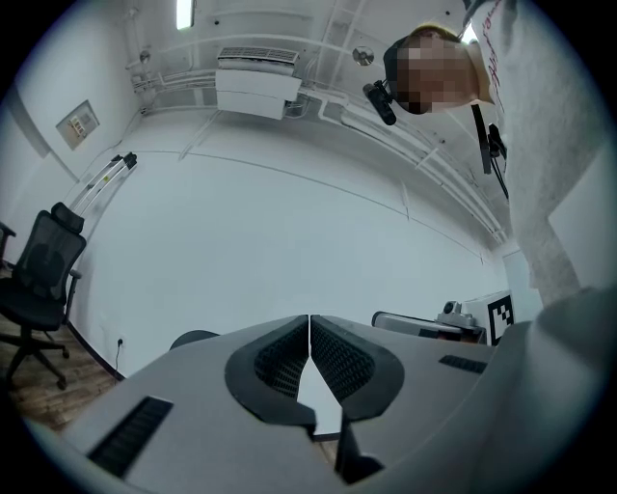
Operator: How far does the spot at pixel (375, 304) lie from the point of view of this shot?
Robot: Approx. 1.06 metres
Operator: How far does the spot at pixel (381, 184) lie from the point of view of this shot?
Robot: Approx. 1.64 metres
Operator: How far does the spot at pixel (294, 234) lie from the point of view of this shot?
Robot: Approx. 1.10 metres
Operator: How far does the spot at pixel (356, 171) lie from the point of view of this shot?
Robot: Approx. 1.60 metres
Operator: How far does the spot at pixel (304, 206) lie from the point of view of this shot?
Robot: Approx. 1.21 metres
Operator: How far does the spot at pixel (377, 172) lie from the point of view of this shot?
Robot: Approx. 1.73 metres
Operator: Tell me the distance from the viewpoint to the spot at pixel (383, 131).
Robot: Approx. 1.32 metres
